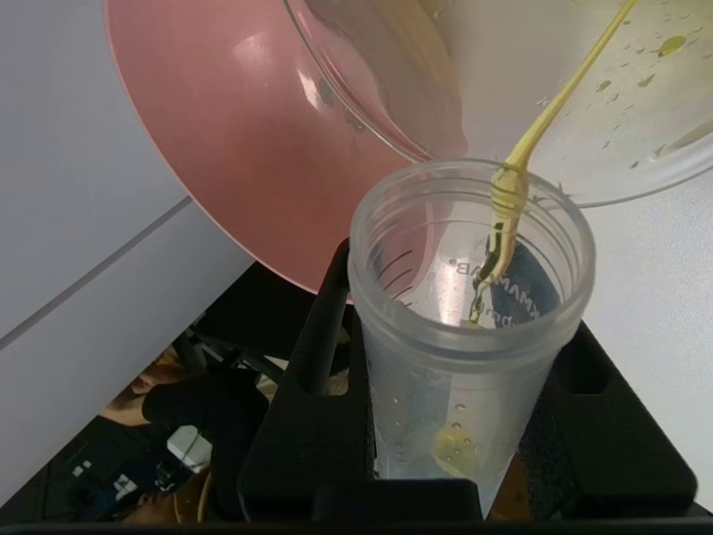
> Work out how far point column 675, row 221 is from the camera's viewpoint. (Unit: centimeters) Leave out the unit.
18.2
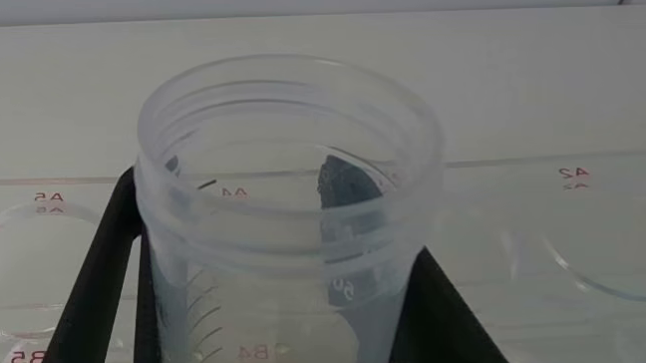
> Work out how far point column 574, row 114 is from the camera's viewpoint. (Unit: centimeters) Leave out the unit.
33.8
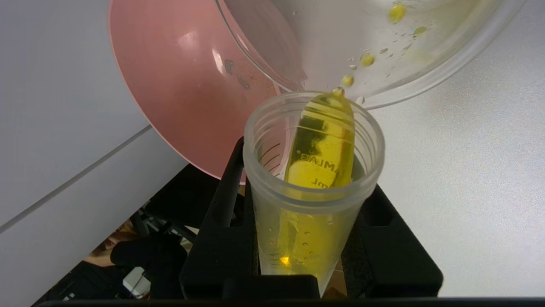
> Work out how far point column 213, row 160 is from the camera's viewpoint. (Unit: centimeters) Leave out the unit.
23.6
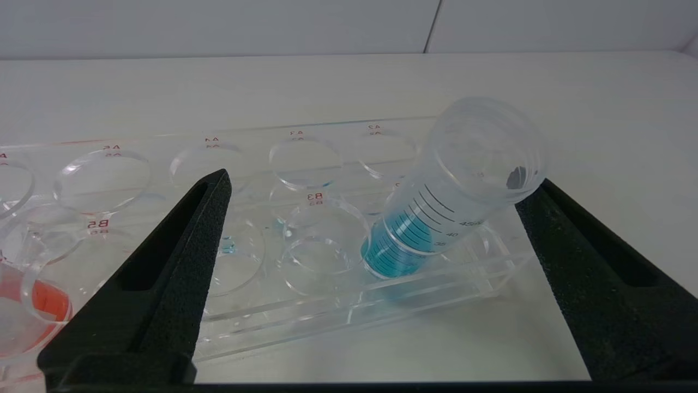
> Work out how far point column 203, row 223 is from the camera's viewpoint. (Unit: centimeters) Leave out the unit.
9.3
